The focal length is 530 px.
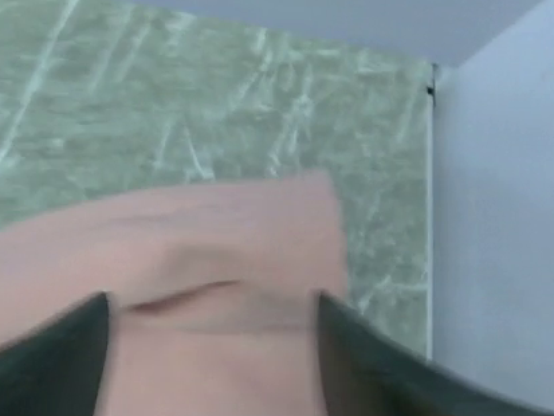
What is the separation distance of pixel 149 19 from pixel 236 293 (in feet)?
0.798

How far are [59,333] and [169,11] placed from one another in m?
0.405

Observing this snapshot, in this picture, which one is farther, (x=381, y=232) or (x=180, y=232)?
(x=381, y=232)

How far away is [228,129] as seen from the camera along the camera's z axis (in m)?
0.450

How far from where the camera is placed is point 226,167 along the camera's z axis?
44.2 cm

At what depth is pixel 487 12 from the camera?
0.461 m

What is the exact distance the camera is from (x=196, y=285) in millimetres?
401

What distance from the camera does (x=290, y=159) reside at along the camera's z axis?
462 mm

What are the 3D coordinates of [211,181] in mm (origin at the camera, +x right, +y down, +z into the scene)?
(-55, -21, 436)

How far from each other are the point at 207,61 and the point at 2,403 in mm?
414

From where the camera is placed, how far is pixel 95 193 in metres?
0.405

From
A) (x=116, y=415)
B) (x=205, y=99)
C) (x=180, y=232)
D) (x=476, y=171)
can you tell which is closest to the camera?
(x=116, y=415)

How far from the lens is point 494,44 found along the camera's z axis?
1.614ft

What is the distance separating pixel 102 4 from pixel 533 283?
1.337 ft

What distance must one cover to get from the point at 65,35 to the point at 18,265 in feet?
0.627

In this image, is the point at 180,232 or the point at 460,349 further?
the point at 460,349

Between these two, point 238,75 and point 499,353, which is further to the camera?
point 238,75

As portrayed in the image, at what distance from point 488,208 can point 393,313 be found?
0.120 meters

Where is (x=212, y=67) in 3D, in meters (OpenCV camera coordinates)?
(-0.056, -0.120, 0.458)

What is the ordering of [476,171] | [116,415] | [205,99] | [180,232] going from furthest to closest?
[476,171]
[205,99]
[180,232]
[116,415]

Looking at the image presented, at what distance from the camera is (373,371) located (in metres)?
0.090

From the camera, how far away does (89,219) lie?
1.285 feet

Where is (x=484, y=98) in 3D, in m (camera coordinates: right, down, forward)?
(0.183, -0.096, 0.491)
